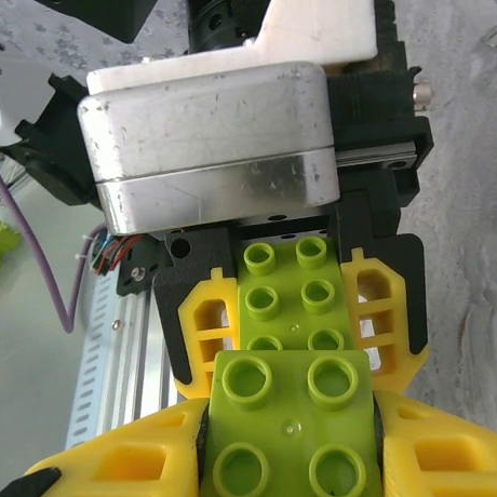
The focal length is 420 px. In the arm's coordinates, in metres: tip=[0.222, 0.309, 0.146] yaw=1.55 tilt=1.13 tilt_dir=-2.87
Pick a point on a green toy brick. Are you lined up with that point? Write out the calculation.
Green toy brick: pixel (291, 434)
Where the gripper would land if it went straight down: (289, 419)
Offset right in the image ~ 0.008 m
Offset up in the image ~ -0.006 m
Image right, in the arm's axes = (cos(yaw), sin(yaw)) = (cos(1.55), sin(1.55)) = (0.021, 1.000)
Image up, in the arm's axes = (-sin(yaw), cos(yaw)) = (-1.000, 0.021)
Move = offset right * image right + offset up * image up = 0.008 * (0.021, 1.000) + (-0.006) * (-1.000, 0.021) = (0.006, 0.008) m
New position = tip + move = (0.222, 0.309) + (0.006, 0.008) = (0.228, 0.317) m
Length of the move = sqrt(0.006**2 + 0.008**2) = 0.010 m
Lined up (within 0.02 m)? 0.010 < 0.02, so yes
